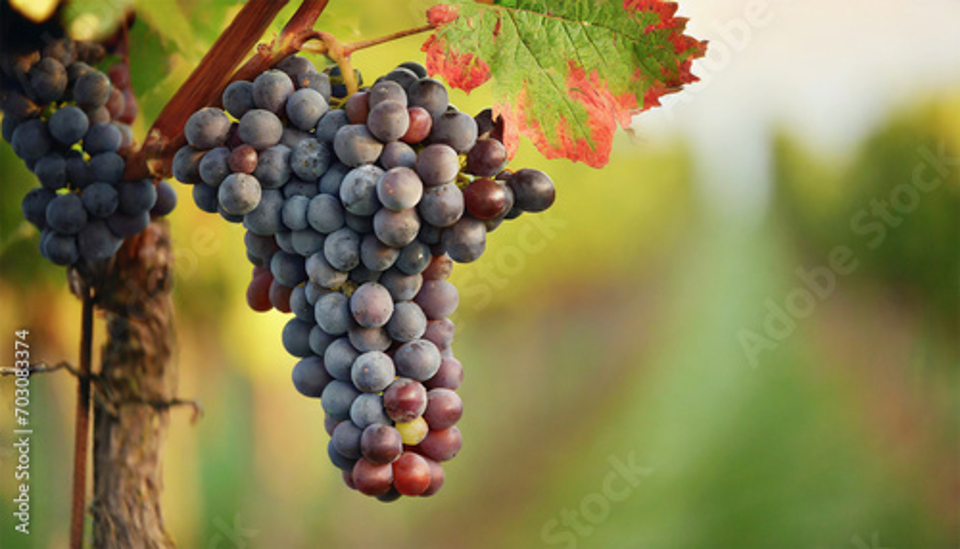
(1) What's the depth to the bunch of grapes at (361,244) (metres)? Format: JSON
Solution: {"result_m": 0.451}
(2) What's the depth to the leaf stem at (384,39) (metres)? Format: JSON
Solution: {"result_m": 0.468}
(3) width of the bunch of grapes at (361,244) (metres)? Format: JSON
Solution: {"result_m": 0.115}
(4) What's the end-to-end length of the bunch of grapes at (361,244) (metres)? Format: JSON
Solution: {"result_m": 0.166}
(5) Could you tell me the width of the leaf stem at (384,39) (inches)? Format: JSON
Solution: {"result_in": 0.1}
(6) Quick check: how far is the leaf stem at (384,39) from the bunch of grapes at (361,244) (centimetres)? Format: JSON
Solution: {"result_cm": 8.1}
